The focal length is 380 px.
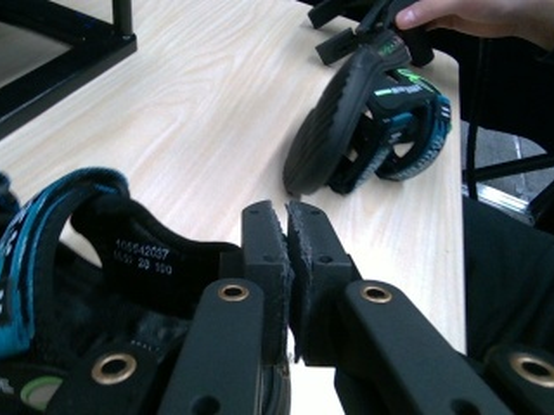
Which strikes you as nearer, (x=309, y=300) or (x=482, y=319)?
(x=309, y=300)

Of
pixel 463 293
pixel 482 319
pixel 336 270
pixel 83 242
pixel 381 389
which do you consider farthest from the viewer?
pixel 482 319

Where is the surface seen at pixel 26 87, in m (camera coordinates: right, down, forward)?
(-0.181, -0.087, 0.257)

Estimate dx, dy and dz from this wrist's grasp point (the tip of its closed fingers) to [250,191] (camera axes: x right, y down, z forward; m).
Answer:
(-0.020, -0.019, 0.147)

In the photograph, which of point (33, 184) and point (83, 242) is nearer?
point (83, 242)

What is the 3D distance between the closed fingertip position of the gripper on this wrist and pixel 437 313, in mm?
160

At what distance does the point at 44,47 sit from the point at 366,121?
0.28 m

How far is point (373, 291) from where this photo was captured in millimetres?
76

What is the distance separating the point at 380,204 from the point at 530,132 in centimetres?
145.7

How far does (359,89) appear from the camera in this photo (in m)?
0.23

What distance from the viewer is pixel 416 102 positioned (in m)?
0.26

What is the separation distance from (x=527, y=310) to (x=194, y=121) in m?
0.33

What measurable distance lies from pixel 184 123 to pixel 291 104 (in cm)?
10.6

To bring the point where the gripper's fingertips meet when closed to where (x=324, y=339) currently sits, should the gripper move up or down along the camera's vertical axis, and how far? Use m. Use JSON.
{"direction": "down", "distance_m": 0.022}

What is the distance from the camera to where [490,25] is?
1.288 ft

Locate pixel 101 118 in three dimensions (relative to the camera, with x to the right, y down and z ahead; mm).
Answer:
(-132, -67, 272)

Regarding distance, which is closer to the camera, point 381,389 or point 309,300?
point 381,389

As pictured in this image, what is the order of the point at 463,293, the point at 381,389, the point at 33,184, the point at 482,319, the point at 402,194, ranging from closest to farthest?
the point at 381,389
the point at 33,184
the point at 463,293
the point at 402,194
the point at 482,319

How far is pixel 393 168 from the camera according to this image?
0.957 ft

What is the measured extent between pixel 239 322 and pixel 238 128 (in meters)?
0.26

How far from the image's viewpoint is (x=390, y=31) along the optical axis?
325 millimetres

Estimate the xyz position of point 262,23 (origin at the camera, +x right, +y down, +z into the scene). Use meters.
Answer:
(-0.018, -0.220, 0.447)

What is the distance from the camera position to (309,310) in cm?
8.3

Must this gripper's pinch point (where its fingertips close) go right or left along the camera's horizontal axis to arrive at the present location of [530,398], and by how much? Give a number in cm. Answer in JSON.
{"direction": "right", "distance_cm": 3.4}

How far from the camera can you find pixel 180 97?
312mm

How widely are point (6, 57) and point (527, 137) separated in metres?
1.65

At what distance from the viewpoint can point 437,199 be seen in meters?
0.31
